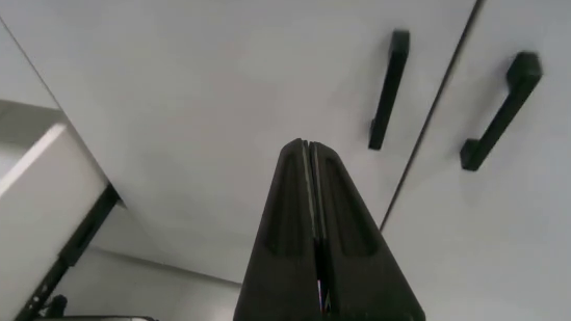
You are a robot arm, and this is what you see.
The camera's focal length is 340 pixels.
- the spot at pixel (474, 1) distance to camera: 6.6 inches.
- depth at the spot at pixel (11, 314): 16.2 inches.
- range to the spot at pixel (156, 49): 9.4 inches.
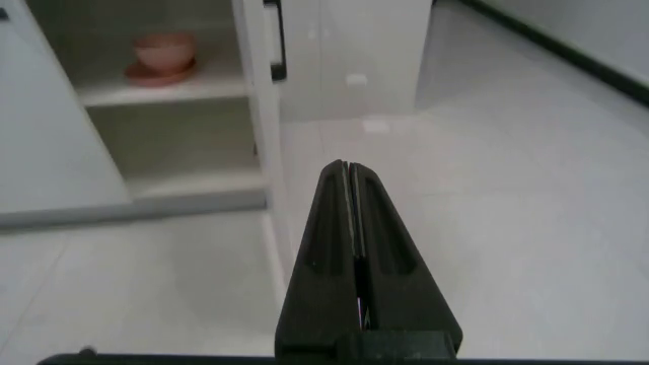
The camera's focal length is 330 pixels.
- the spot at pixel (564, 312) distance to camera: 28.7 inches.
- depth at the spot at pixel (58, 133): 28.4 inches.
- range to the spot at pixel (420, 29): 44.9 inches.
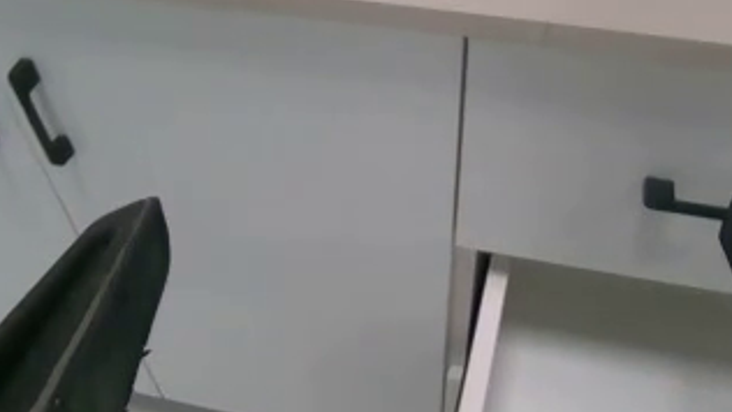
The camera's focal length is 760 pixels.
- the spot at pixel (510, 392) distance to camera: 28.7 inches.
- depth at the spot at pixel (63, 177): 25.8 inches.
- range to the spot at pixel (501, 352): 29.9 inches.
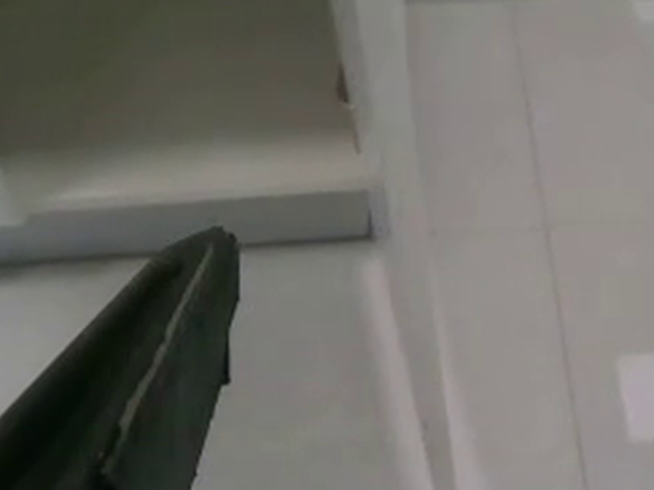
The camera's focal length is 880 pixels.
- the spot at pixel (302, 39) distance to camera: 41.0 inches.
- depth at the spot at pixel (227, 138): 37.5 inches.
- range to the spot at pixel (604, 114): 42.1 inches.
